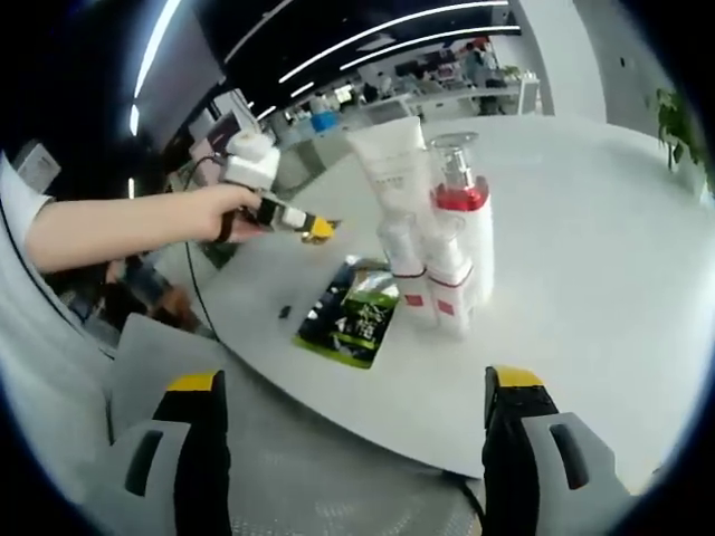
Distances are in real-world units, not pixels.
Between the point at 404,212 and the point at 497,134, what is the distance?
2.281ft

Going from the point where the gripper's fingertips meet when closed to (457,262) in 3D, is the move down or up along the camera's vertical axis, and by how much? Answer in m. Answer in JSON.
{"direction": "up", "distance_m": 0.059}

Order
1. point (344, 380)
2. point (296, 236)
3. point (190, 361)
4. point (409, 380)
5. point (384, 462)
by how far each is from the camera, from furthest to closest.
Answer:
point (296, 236) > point (190, 361) > point (344, 380) > point (409, 380) > point (384, 462)

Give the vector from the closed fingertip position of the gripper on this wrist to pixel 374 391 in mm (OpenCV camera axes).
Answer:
(8, 61, 75)

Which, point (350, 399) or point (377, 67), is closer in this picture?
point (350, 399)

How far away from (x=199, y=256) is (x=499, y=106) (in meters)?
4.005

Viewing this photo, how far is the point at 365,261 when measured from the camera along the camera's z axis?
34.9cm

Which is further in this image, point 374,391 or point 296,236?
point 296,236

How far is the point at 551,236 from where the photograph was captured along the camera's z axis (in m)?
0.233

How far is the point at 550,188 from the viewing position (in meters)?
0.297

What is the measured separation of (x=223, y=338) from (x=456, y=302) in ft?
1.220

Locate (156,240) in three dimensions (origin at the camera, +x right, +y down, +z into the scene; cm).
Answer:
(-21.0, -3.0, 18.7)

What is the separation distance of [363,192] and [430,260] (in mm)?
445

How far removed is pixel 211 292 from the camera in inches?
20.48

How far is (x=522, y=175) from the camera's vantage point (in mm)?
356

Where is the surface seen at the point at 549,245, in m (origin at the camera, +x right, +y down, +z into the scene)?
(0.249, -0.030, 0.226)

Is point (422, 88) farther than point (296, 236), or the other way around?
point (422, 88)

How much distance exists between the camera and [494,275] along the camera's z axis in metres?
0.239

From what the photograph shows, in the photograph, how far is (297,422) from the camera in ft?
0.669

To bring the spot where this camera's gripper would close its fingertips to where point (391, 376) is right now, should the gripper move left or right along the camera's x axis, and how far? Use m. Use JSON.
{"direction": "right", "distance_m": 0.024}

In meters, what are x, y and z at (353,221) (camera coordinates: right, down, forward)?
(-0.001, -0.094, 0.468)

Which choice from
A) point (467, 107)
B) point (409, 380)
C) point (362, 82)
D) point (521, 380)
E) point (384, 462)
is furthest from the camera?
point (362, 82)

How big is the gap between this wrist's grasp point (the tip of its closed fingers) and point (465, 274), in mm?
88

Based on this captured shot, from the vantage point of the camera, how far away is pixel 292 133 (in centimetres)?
302.0

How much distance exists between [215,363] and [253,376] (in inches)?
3.72

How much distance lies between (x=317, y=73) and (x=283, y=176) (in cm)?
241.4

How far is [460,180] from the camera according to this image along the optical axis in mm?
144
